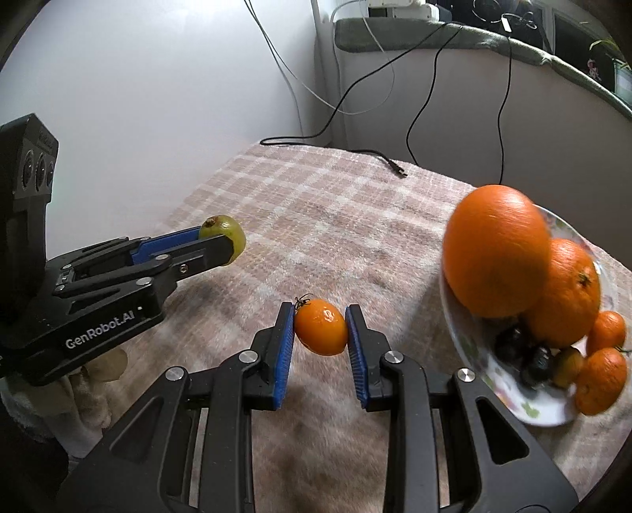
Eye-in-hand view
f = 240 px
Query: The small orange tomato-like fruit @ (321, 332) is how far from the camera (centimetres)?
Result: approx. 10.5cm
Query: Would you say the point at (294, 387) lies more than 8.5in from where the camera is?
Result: no
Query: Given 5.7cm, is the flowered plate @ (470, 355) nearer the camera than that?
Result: no
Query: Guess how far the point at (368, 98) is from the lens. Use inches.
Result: approx. 17.9in
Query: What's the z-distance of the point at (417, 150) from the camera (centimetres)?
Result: approx. 48.6cm
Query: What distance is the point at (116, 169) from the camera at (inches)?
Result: approx. 8.2in
